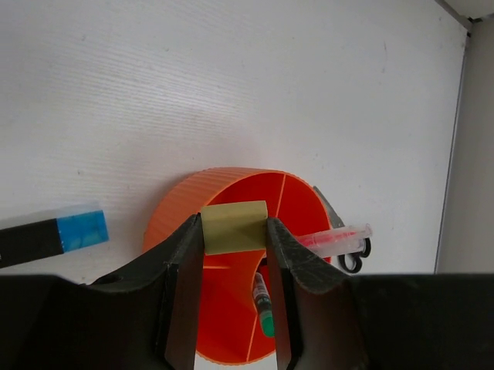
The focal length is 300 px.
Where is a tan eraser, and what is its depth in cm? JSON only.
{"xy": [234, 227], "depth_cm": 14.1}
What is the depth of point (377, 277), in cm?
3.4
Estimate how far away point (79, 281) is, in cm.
24.0
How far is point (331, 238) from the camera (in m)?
0.19
